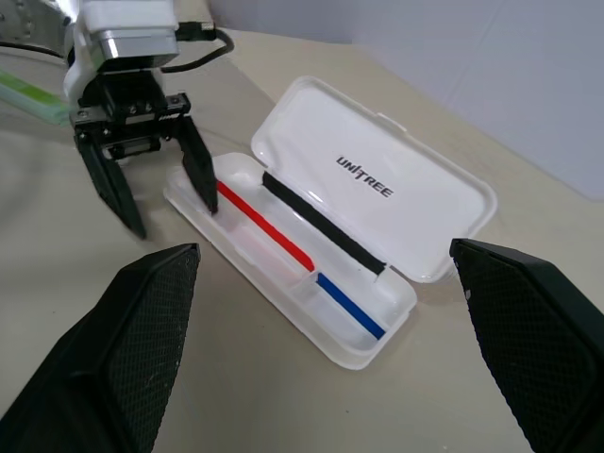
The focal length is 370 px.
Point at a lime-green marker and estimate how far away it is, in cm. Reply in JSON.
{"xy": [33, 97], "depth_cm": 31.5}
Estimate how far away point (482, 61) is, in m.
0.63
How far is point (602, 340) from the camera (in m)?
0.06
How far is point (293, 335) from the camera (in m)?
0.23
